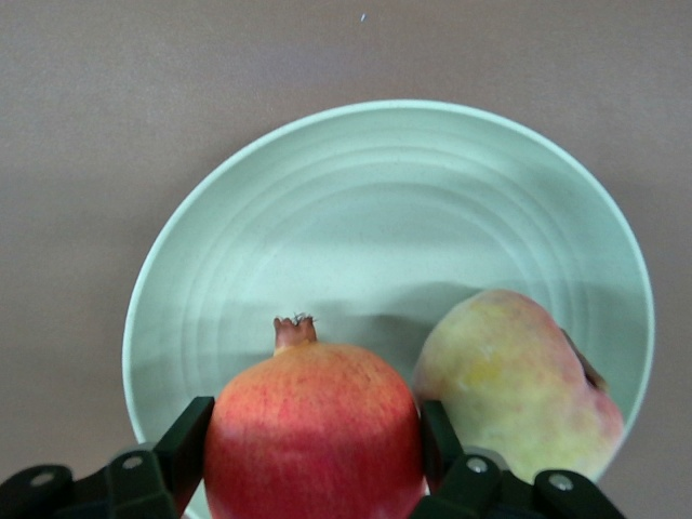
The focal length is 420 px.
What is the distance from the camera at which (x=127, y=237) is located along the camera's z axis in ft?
0.594

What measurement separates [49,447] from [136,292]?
112 millimetres

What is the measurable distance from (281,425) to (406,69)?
5.67 inches

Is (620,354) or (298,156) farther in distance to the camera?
(620,354)

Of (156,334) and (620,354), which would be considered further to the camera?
(620,354)

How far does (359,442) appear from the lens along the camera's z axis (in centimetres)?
12.1

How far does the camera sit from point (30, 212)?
0.576 ft

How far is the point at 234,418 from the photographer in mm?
128

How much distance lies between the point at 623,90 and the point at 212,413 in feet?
0.708

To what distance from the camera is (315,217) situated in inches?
7.03

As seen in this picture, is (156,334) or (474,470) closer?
(474,470)

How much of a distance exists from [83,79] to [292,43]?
0.084 m

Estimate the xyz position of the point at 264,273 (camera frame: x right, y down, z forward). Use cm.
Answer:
(-3.7, 0.5, 18.3)

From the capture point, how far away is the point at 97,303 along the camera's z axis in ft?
0.615

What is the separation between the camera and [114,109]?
0.552ft

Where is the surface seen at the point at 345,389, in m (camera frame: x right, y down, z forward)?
(-0.001, 0.040, 0.131)

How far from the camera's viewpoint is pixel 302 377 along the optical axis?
0.437 feet
